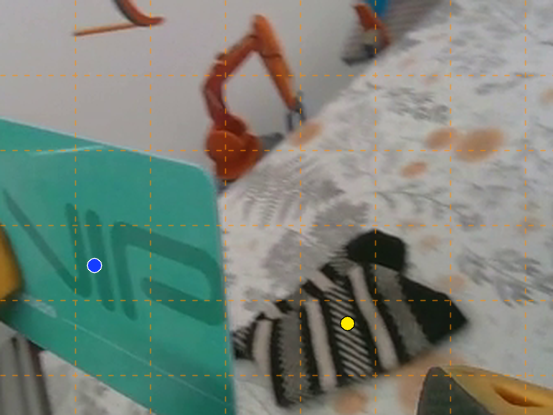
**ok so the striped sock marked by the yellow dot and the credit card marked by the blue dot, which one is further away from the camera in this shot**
striped sock

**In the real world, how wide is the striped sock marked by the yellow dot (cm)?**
12.1

